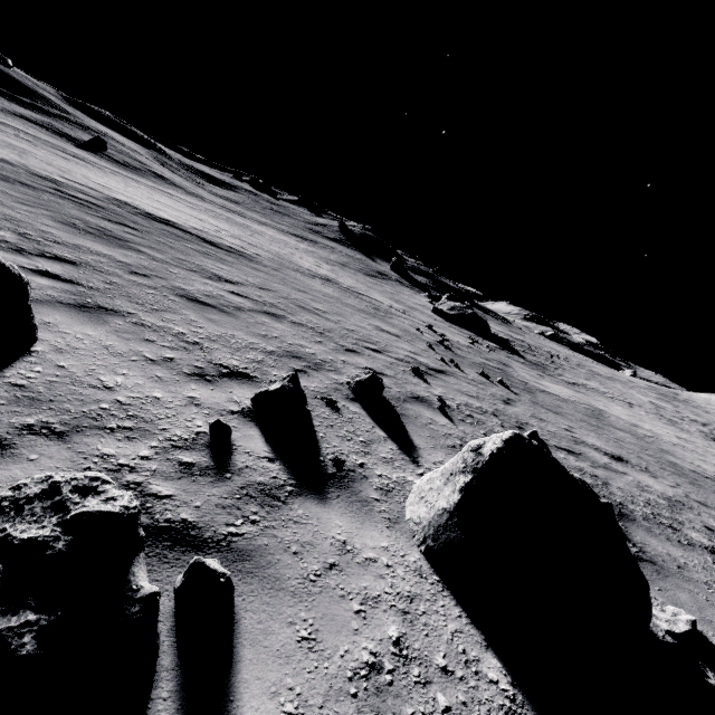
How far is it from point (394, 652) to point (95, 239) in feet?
32.3

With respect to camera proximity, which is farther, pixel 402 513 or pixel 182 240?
pixel 182 240

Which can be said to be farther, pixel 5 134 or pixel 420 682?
pixel 5 134

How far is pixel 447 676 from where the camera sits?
7.45 feet

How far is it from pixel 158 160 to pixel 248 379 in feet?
253

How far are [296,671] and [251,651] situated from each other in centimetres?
27

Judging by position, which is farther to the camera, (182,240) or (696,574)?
(182,240)

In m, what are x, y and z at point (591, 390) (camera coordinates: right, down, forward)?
(17.33, 2.44, 26.47)

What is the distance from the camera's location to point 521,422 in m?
9.27

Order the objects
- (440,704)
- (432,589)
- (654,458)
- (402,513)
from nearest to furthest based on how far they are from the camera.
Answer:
(440,704) → (432,589) → (402,513) → (654,458)

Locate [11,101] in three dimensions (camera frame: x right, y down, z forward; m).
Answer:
(-38.87, -28.82, 40.19)

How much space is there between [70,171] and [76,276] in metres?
16.0

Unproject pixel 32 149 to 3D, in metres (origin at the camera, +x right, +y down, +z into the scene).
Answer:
(-16.62, -10.67, 18.31)

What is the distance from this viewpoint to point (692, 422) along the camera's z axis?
107 feet

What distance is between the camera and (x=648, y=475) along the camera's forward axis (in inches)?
384

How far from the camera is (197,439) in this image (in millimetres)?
3348

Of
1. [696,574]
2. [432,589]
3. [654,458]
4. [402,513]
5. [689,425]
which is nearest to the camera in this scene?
[432,589]

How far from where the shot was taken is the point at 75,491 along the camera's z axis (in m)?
2.00

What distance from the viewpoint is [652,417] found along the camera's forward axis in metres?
25.2

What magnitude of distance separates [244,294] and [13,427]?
7.18m

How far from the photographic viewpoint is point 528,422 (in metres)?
9.62

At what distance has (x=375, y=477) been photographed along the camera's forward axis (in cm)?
407

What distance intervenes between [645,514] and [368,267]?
51386mm
